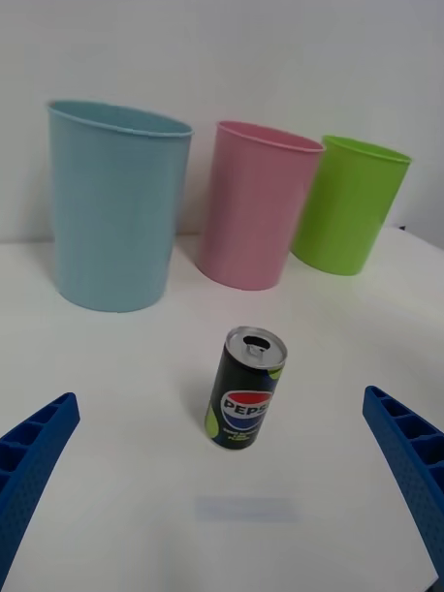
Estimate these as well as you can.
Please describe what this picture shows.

A Pepsi can stands on a white surface between two blue gripper fingers, with light blue, pink and green bins behind it.

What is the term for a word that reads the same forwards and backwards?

Such a word is called a palindrome.

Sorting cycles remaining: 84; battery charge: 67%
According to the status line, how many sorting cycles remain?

84 sorting cycles

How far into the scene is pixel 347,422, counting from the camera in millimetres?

403

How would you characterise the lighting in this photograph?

Soft and fairly even

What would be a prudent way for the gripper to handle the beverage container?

It should grasp the container gently around its sides and keep it upright, so as to avoid denting it or spilling any contents.

